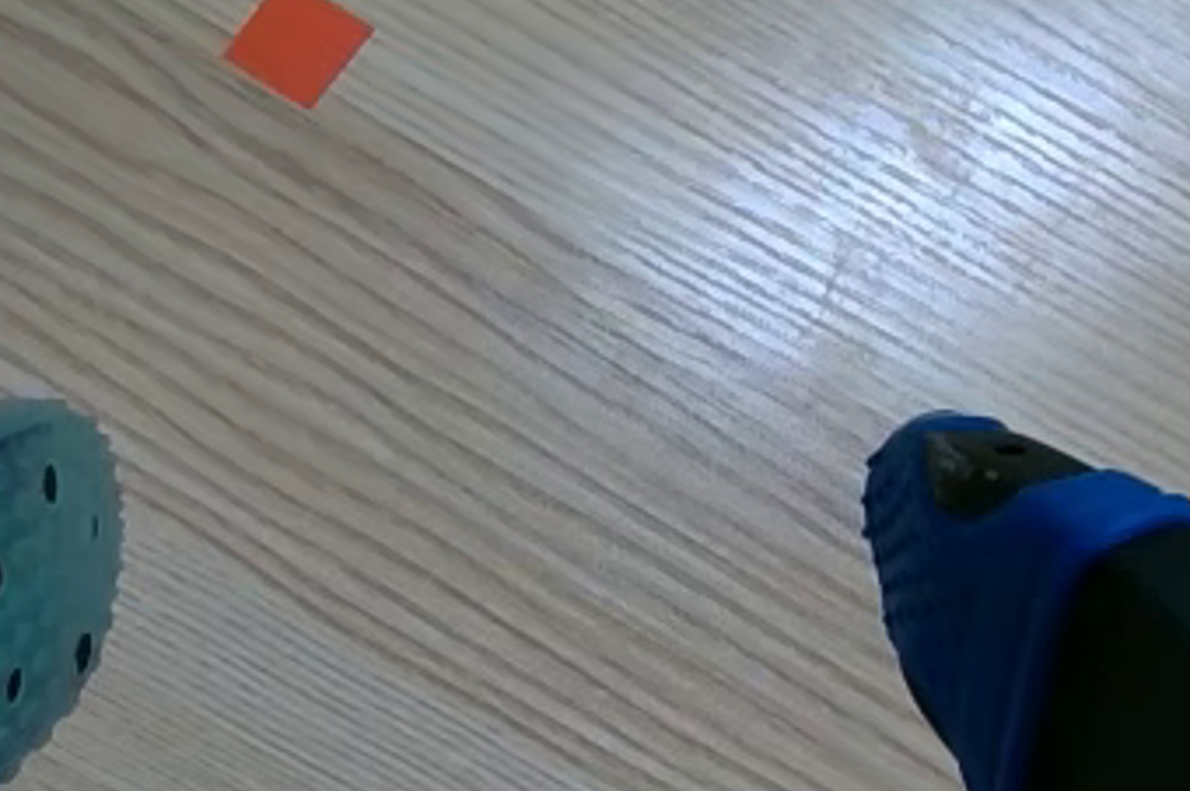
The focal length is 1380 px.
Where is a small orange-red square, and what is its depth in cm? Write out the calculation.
Location: (299, 43)
Edges: (256, 13), (342, 73)
Apparent size = √((342 - 256)² + (73 - 13)²) = 105 px
Real size ≈ 1.9 cm
Depth = focal length · real size / apparent size = 1380 · 1.9 / 105 = 25.0 cm
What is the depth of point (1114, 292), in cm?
27.0
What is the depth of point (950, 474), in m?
0.113
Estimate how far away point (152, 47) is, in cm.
24.9
